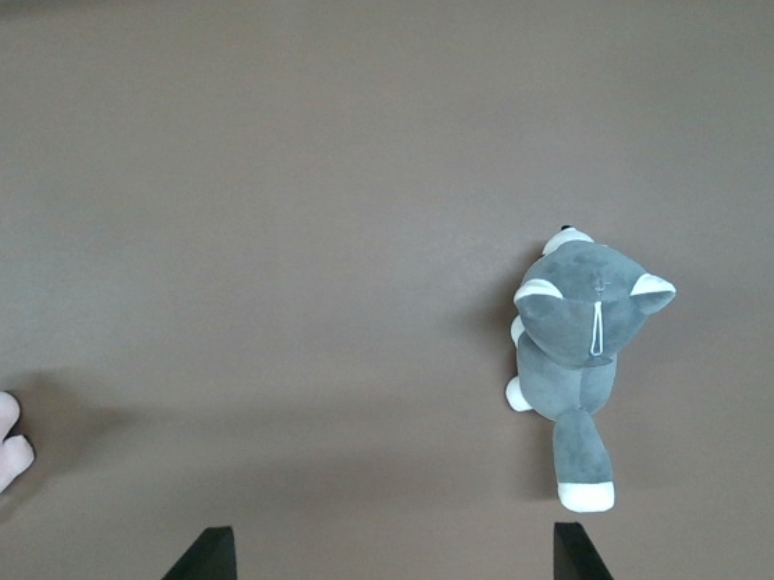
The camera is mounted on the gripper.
In the left-right direction, the toy seen at (586, 298) is displaced from the claw by 14.6 centimetres to the right.
Along the gripper's pointing direction, the toy seen at (586, 298) lies ahead of the fingertips by 30.2 centimetres.
